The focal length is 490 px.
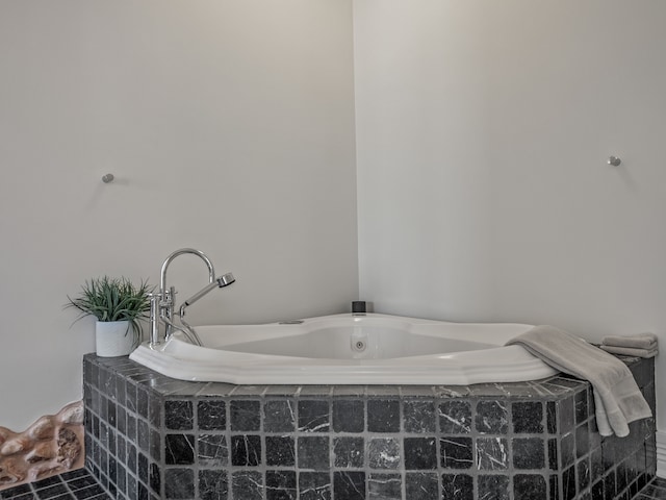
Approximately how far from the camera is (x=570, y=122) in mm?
2016

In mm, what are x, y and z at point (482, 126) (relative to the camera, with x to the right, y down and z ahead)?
(707, -584, 2336)

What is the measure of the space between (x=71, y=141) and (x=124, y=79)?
36cm

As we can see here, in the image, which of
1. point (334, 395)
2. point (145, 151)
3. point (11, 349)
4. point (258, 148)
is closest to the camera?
point (334, 395)

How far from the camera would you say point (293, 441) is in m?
1.28

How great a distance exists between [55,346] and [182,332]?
1.58ft

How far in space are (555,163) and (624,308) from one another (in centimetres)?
64

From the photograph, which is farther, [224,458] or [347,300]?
[347,300]

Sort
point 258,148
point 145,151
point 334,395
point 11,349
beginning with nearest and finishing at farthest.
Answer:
point 334,395, point 11,349, point 145,151, point 258,148

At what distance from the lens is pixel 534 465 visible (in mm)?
1212

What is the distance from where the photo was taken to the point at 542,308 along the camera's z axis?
83.4 inches

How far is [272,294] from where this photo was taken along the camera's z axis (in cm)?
256

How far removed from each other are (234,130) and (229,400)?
153 centimetres

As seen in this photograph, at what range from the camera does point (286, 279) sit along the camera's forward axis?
103 inches

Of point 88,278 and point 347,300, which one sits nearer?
point 88,278

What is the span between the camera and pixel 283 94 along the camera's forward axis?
265cm

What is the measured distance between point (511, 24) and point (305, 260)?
1.51 meters

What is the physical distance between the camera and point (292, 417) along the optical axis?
128 centimetres

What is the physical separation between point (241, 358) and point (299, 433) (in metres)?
0.32

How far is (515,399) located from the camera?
1230 mm

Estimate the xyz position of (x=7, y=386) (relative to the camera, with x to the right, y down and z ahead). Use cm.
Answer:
(-118, 49, 178)

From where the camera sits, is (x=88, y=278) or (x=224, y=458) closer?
(x=224, y=458)

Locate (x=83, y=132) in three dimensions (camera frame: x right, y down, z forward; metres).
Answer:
(-1.00, -0.47, 1.98)
